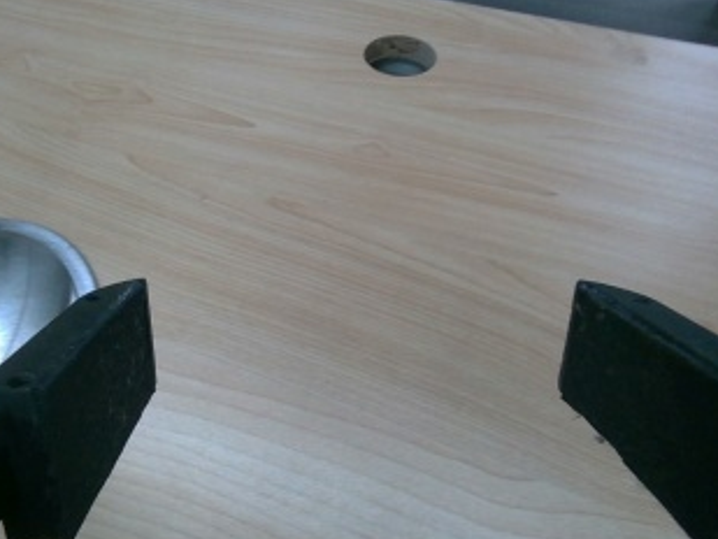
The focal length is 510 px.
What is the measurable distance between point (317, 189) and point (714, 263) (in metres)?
0.202

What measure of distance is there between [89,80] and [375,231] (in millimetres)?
222

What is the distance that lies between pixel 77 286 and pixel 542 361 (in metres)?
0.213

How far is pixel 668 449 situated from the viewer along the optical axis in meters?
0.078

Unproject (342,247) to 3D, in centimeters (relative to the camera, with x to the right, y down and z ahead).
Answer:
(-0.9, -1.1, 25.3)

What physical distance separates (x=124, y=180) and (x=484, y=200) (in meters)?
0.197

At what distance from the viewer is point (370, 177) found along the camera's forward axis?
282 mm

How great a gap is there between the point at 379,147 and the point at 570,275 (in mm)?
124

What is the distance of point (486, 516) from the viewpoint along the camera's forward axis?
0.187 metres

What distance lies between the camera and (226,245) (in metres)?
0.249

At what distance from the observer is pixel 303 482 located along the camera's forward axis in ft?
0.618

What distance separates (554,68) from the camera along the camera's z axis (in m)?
0.353

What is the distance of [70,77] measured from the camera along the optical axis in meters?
0.318

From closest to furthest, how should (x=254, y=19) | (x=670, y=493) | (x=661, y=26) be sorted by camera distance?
1. (x=670, y=493)
2. (x=254, y=19)
3. (x=661, y=26)

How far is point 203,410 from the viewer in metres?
0.201

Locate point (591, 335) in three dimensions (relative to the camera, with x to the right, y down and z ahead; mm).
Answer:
(40, 12, 92)

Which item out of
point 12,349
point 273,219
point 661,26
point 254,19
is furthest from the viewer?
point 661,26

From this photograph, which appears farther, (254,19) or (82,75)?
(254,19)

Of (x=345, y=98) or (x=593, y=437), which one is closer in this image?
(x=593, y=437)

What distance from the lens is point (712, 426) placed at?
0.070 m

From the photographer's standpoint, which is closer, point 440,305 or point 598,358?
point 598,358

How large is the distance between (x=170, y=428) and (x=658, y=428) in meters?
0.172

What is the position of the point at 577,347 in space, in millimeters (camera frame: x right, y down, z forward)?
(40, 14, 96)
